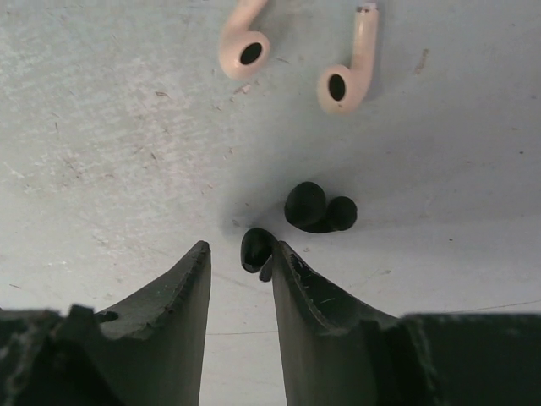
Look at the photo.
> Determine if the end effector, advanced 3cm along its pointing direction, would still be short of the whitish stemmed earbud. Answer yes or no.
No
